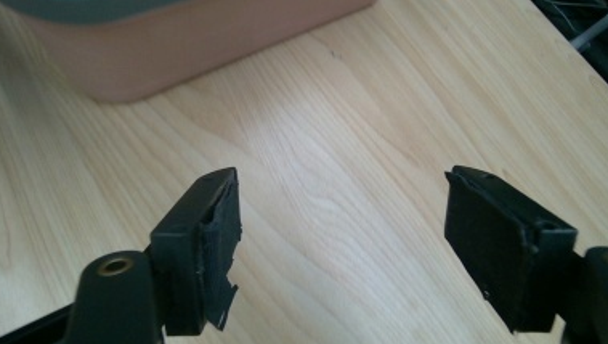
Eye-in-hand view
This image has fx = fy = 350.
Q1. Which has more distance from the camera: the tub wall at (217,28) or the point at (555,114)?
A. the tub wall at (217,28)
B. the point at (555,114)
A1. B.

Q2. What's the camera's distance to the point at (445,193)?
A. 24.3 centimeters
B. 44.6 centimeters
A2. A.

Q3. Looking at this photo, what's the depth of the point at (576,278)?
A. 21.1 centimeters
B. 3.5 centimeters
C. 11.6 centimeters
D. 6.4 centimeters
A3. D.

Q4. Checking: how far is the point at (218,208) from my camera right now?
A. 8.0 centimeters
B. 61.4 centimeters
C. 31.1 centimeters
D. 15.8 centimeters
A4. A.

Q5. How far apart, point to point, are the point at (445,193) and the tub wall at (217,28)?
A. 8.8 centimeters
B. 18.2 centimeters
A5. B.

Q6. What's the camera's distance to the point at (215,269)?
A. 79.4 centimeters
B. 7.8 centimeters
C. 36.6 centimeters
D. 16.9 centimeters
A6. B.

